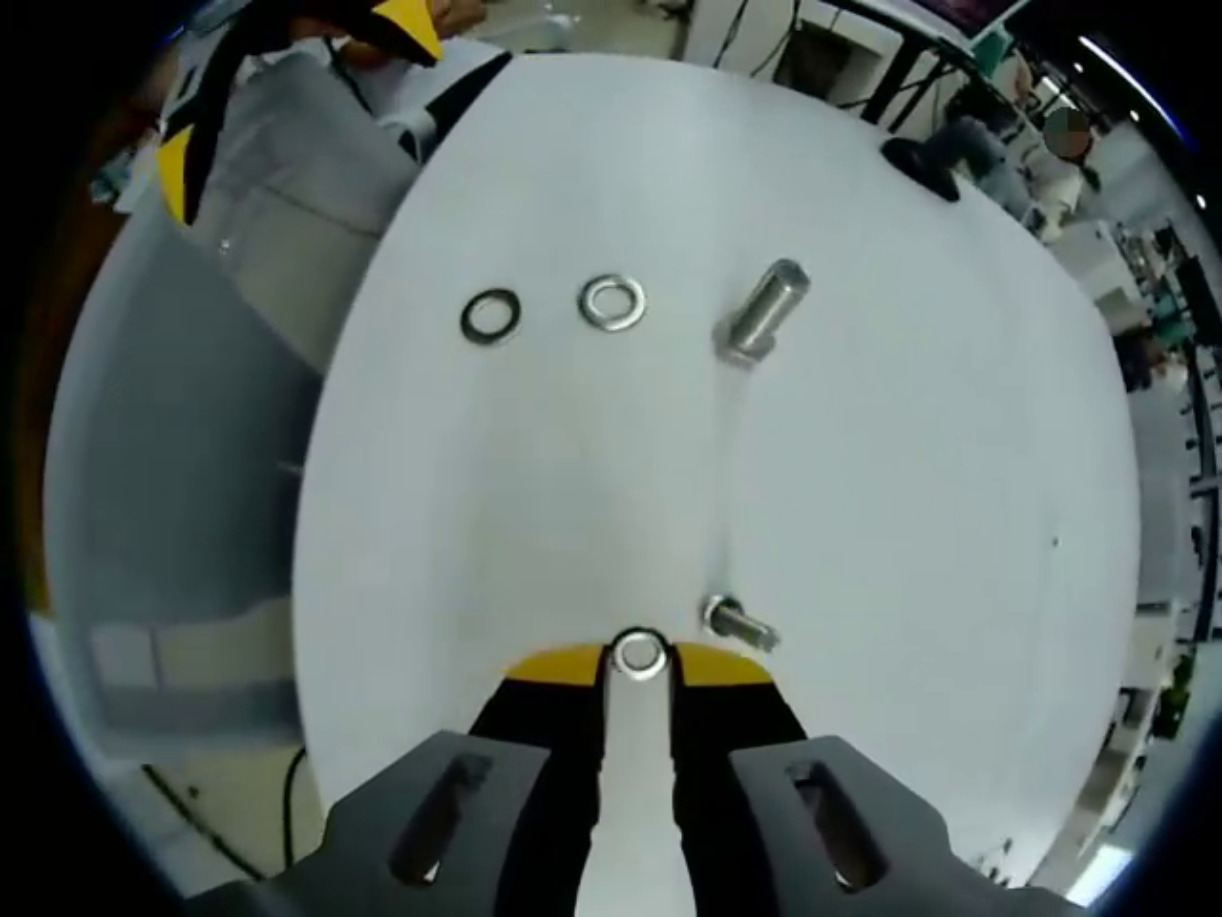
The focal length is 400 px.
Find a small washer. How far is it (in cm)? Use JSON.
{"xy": [613, 281], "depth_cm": 20.7}
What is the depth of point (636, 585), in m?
0.182
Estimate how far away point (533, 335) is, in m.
0.199
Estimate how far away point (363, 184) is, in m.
0.199
